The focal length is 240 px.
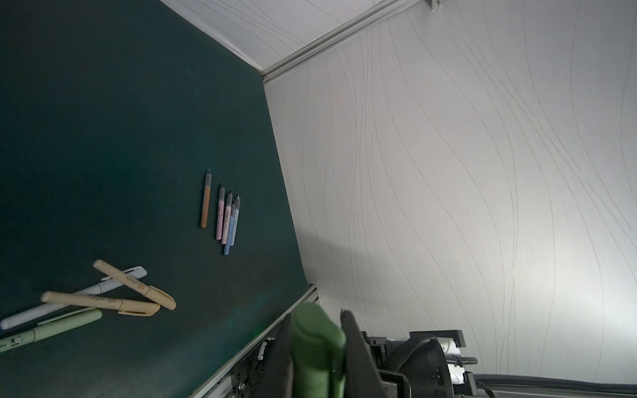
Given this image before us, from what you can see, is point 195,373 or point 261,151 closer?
point 195,373

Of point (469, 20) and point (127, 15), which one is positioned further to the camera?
point (469, 20)

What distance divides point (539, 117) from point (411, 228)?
395mm

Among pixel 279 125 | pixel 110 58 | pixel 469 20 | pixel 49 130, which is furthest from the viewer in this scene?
pixel 279 125

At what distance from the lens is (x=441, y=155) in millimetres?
667

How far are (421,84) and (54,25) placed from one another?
76.6 cm

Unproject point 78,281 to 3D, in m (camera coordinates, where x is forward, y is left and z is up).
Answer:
(0.294, 0.304, -0.098)

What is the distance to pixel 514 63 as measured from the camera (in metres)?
0.598

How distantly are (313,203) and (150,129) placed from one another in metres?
0.511

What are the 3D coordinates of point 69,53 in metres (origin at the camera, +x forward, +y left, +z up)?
(0.332, 0.364, 0.198)

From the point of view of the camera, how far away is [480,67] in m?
0.625

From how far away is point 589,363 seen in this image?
1.875 ft

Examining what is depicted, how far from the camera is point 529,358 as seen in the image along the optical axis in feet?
2.007

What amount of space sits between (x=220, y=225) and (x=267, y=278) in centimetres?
19.9

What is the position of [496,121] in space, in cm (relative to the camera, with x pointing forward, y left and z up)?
(61.7, -46.1, 18.9)

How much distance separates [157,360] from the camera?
356mm

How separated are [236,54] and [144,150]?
17.96 inches

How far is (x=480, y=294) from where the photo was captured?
0.646 metres

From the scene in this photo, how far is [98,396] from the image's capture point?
0.291m

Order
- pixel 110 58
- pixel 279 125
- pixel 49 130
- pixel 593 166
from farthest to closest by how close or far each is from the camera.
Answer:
pixel 279 125 > pixel 593 166 > pixel 110 58 > pixel 49 130

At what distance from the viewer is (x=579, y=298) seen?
0.571m

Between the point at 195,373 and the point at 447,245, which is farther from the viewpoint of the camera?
the point at 447,245

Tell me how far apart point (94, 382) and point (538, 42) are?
3.392 ft
